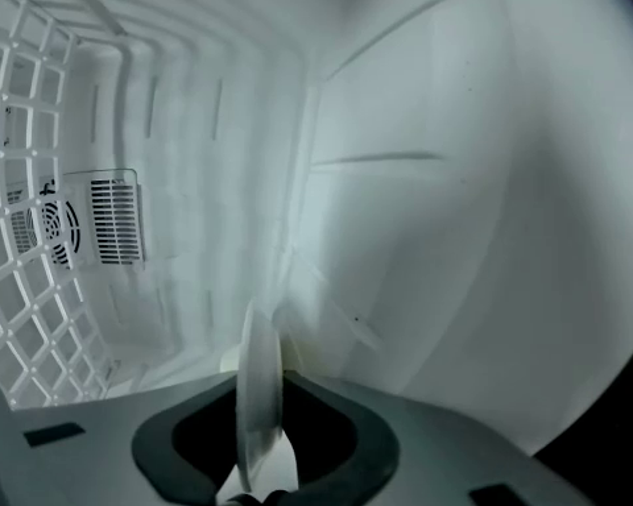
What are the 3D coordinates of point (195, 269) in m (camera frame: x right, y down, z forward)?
(-0.123, 0.015, 0.179)

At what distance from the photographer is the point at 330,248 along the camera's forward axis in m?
0.117

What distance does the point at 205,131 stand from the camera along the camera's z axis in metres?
0.142

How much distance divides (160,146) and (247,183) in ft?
0.281

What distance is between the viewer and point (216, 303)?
19.9 centimetres

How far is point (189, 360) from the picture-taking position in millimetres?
199

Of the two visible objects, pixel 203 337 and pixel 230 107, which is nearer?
pixel 230 107

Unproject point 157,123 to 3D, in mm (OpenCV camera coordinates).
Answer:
(-128, -118, 123)

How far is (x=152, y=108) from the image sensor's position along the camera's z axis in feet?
0.382

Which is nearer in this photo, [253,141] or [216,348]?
[253,141]

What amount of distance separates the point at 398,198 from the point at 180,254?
0.628 feet

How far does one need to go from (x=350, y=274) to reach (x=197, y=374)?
8.90 inches

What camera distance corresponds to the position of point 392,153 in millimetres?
76

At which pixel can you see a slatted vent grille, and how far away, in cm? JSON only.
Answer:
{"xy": [115, 218], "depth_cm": 13.2}

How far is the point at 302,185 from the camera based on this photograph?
0.162 m

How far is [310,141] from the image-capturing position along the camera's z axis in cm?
14.8

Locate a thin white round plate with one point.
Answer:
(255, 372)

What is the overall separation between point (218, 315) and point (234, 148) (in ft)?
0.587

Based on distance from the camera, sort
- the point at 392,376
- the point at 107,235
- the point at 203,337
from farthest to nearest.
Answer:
the point at 203,337 → the point at 107,235 → the point at 392,376
